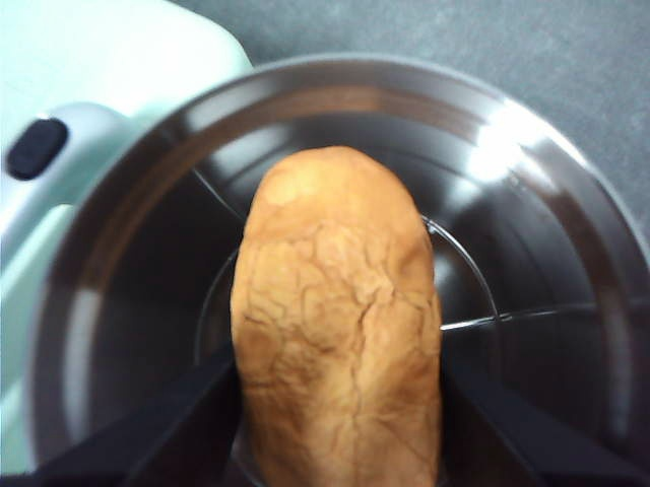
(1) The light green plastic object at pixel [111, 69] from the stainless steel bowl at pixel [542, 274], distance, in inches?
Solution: 7.4 inches
